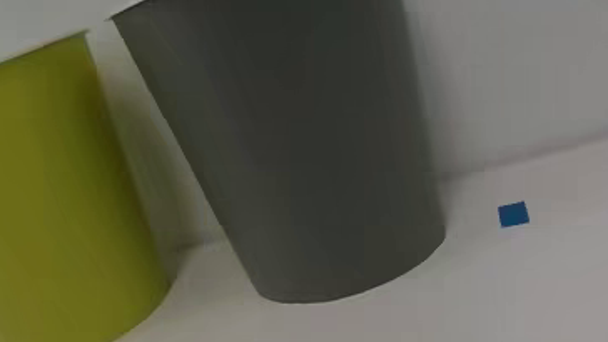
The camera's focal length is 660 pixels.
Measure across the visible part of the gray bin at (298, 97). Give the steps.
Physical size ≈ 16.3 cm
Opposite edges: (193, 168), (416, 78)
Apparent size = √((416 − 193)² + (168 − 78)²) = 240 px
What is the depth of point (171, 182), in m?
0.644
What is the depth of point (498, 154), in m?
0.569
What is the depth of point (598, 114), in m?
0.539
